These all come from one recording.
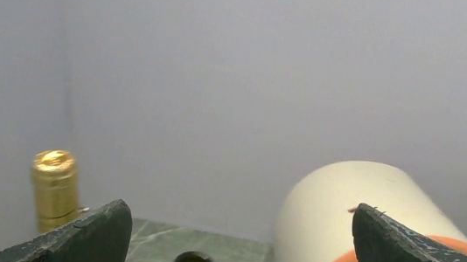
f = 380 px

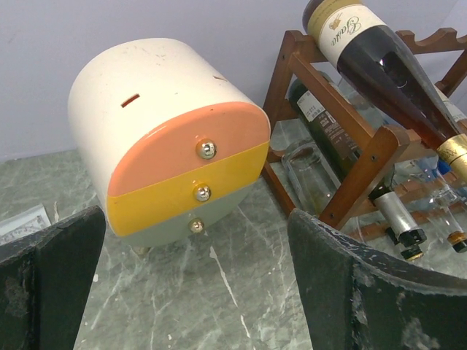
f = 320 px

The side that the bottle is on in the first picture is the left.
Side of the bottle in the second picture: right.
